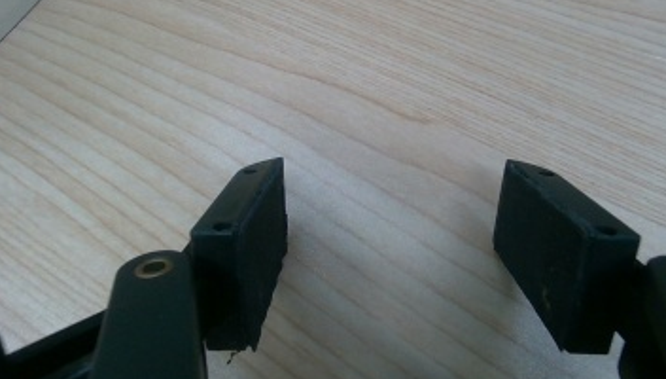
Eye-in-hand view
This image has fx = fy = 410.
true distance the surface at x=101, y=207 to the surface at x=655, y=160 (millimetres):
159
the surface at x=568, y=69 distance from the surface at x=125, y=330 (millimetres):
144
depth of the surface at x=655, y=160 (millimetres):
115
real distance the surface at x=388, y=50 to the surface at x=568, y=48 (millimetres):
63
range to the surface at x=388, y=50 (millimetres):
140
the surface at x=125, y=330 depth (millimetres):
53
the surface at x=568, y=48 z distance from camera (millimetres):
137
distance from camera to the surface at x=568, y=69 (millimetres):
133
